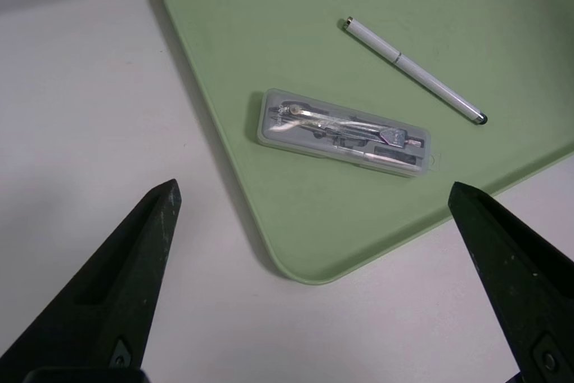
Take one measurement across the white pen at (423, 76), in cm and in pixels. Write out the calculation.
Actual span ≈ 13.7 cm
Edge pixels: (346, 21), (486, 122)
Span in pixels = √((486 - 346)² + (122 - 21)²) = 173 px
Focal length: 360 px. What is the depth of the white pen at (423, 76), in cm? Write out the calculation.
Depth = focal length × actual span / span in pixels = 360 × 13.7 / 173 = 28.5 cm
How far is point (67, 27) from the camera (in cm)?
21.5
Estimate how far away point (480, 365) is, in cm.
27.9
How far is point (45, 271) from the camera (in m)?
0.201
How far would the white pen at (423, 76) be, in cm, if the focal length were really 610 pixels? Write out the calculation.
Depth = focal length × actual span / span in pixels = 610 × 13.7 / 173 = 48.3 cm
